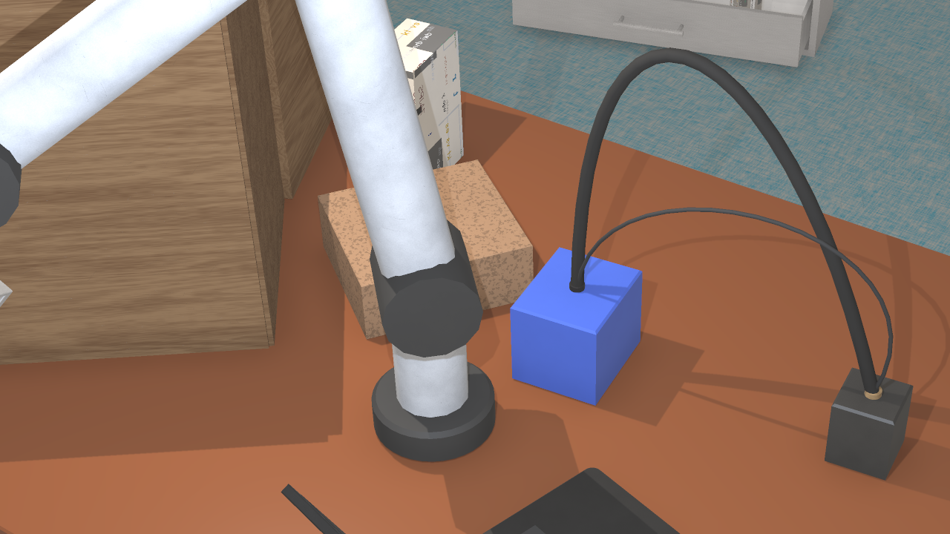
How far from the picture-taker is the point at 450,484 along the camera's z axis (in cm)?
139.6

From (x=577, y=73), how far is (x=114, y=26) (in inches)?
86.82

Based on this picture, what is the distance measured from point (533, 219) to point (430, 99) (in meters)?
0.163

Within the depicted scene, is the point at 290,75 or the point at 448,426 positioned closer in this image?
the point at 448,426

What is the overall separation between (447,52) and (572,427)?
453mm

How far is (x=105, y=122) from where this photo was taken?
1.386 metres

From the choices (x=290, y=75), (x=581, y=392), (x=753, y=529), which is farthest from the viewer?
(x=290, y=75)

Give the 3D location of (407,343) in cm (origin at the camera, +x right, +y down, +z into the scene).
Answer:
(-5.6, 6.3, 134.0)

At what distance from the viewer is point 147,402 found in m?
1.493

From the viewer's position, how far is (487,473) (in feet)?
4.609

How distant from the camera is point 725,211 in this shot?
4.302 feet

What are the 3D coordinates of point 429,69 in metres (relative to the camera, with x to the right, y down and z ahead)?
(-0.046, -0.201, 1.663)

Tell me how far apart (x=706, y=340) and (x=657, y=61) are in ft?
1.109

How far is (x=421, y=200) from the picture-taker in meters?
1.278

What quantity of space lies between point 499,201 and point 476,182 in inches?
1.60

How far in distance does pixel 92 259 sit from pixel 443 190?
35.6 centimetres

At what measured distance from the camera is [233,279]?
1.495 m

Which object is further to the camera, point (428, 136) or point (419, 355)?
point (428, 136)

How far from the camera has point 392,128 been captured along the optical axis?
122.9 centimetres

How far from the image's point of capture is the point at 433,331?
4.385 ft

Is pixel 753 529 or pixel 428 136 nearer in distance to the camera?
pixel 753 529

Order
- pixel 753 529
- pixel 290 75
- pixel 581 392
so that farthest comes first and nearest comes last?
pixel 290 75 → pixel 581 392 → pixel 753 529

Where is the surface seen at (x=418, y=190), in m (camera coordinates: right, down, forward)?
(-0.044, -0.059, 1.273)
